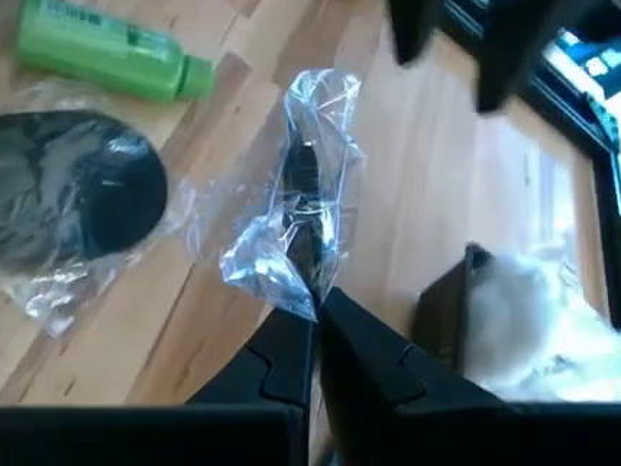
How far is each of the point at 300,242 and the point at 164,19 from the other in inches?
9.43

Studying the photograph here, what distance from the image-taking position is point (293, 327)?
82 mm

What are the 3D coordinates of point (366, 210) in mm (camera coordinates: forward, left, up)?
(319, -37, 15)

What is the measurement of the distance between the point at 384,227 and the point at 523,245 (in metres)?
0.16

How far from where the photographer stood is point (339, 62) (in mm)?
366

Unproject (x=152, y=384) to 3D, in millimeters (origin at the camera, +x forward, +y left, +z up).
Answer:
(202, 69, -66)

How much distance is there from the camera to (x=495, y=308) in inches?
9.69

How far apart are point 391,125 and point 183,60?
181mm

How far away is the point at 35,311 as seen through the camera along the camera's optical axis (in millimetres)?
186

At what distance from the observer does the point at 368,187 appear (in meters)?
0.33

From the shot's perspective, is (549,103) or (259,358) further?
(549,103)

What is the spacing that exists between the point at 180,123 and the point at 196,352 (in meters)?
0.13

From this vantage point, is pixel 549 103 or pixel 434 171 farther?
pixel 549 103

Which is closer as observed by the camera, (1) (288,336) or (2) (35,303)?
(1) (288,336)

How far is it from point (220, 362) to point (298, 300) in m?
0.14

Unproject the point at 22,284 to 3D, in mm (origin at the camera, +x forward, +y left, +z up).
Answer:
(186, 120, -21)

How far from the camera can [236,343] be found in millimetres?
231

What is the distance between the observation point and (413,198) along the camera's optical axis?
352mm

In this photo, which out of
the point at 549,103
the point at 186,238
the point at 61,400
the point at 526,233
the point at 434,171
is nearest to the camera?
the point at 61,400

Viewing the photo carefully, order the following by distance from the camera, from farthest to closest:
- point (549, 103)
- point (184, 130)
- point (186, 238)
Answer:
point (549, 103), point (184, 130), point (186, 238)

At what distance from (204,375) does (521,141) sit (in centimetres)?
40.5

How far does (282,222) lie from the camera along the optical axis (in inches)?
4.32

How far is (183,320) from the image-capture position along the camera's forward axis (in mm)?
220
